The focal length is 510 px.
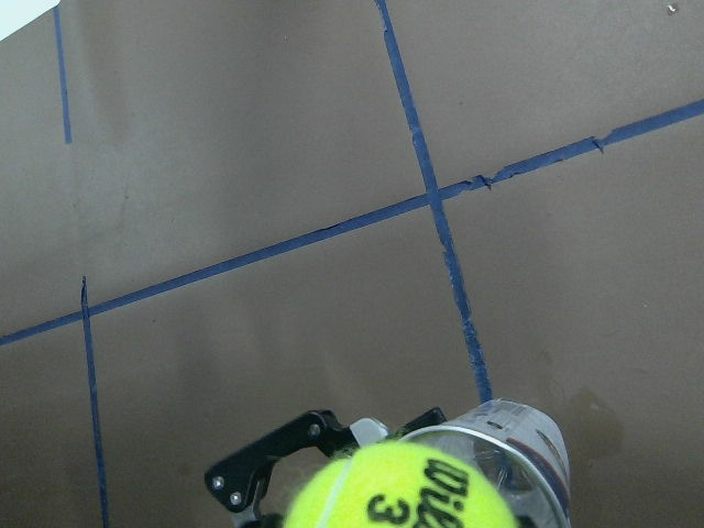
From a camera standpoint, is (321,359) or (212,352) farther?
(212,352)

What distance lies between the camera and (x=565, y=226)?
0.377 meters

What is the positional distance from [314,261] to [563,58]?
0.851 feet

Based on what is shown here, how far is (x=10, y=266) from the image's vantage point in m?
0.610

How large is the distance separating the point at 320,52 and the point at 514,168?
21.6 centimetres

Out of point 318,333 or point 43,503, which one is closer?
point 318,333

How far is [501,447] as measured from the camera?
0.714 feet

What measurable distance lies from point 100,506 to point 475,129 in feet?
1.680

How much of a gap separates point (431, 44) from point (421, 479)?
1.286 ft

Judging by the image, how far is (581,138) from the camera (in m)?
0.380

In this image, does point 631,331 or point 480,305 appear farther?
point 480,305

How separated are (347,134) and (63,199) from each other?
1.178 feet

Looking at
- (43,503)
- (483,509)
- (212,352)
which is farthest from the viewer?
(43,503)

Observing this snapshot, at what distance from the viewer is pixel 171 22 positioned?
1.835 ft

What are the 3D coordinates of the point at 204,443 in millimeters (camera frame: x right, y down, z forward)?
(-139, 170, 475)

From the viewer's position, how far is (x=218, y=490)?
0.771 ft

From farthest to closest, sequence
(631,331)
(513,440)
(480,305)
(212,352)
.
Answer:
(212,352) > (480,305) > (631,331) > (513,440)

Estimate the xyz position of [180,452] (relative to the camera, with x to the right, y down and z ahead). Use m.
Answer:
(-0.164, 0.181, 0.484)

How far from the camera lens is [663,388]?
1.116 feet

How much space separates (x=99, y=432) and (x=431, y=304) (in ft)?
1.228

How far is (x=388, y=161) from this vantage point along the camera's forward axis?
43.8cm

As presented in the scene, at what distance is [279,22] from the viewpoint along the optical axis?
502 millimetres

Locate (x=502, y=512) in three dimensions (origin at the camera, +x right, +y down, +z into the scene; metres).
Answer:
(0.039, 0.066, 0.134)
